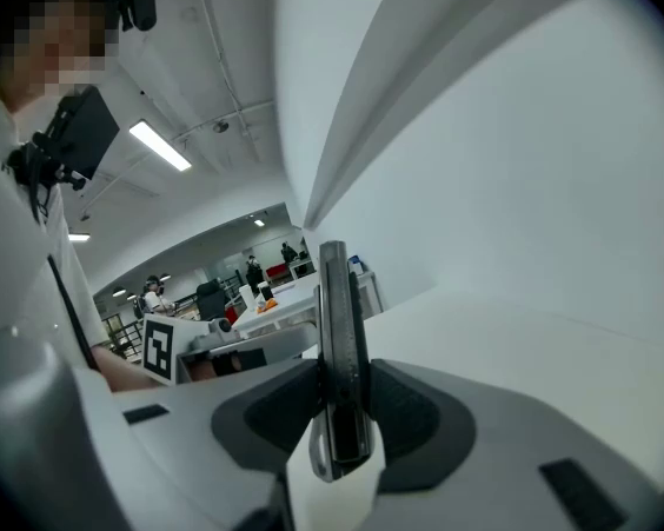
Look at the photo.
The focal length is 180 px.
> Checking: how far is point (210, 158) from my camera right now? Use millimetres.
2698 mm
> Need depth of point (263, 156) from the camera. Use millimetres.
3243 mm
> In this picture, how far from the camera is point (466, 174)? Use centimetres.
34.4 cm
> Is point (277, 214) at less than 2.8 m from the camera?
No
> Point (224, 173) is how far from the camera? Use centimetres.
318.0 cm
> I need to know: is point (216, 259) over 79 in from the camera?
Yes
